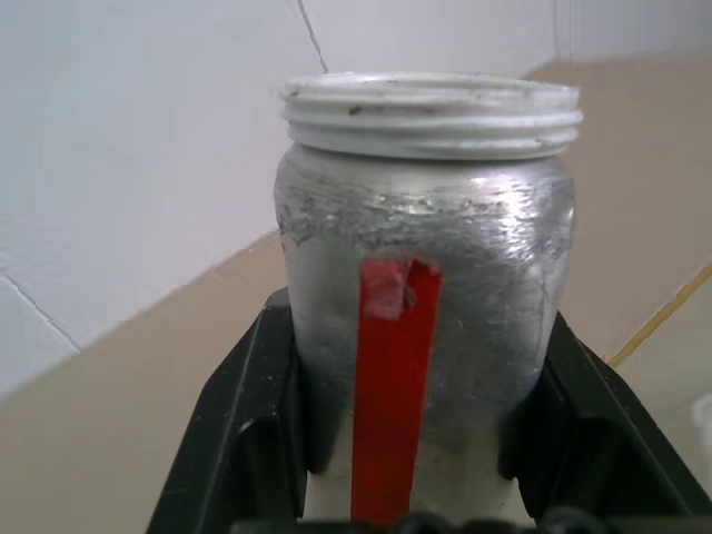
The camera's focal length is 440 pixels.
(1) Let me know the depth of the spot at pixel 39,365.
(A) 1024 mm
(B) 489 mm
(C) 2144 mm
Solution: (B) 489 mm
(2) The spot at pixel 333,365 from the spot at pixel 439,477, distance?
(A) 48 mm
(B) 12 mm
(C) 24 mm
Solution: (C) 24 mm
(3) Camera-to-spot at pixel 333,365 range?
(A) 33 mm
(B) 17 mm
(C) 62 mm
(D) 117 mm
Solution: (C) 62 mm
(4) Judge whether the spot at pixel 631,318 lies more than 330 mm away from the camera.
(A) No
(B) Yes
Solution: (A) No
(5) Work out how far the spot at pixel 439,477 is from the camera's viewpoint.
(A) 33 mm
(B) 66 mm
Solution: (B) 66 mm
(6) depth from camera for the spot at pixel 552,468
(A) 61 mm
(B) 34 mm
Solution: (A) 61 mm
(7) Quick one: the spot at pixel 107,322 nearer the lens than the spot at pixel 276,334?
(A) No
(B) Yes
Solution: (A) No
